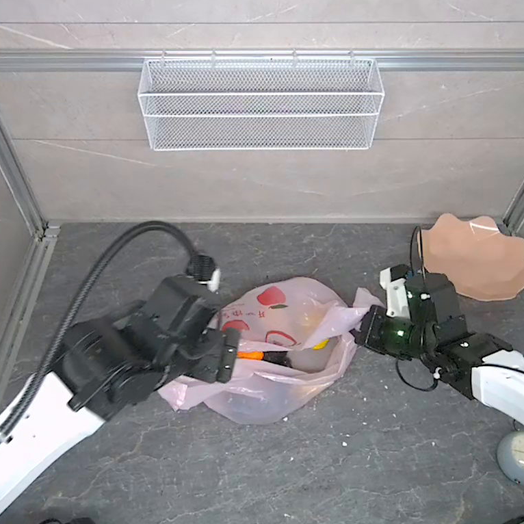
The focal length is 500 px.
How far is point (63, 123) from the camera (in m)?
1.046
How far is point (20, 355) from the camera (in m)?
1.005
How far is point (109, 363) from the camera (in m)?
0.436
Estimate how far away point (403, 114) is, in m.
1.043
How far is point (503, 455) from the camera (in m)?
0.841
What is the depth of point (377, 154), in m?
1.112
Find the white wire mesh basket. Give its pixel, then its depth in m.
(325, 112), 0.951 m
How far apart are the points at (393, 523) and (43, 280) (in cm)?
86.3
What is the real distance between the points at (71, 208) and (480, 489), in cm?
105.4
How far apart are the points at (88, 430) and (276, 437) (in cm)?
51.2
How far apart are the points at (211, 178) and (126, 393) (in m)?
0.789
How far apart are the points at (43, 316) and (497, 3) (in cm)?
105.7
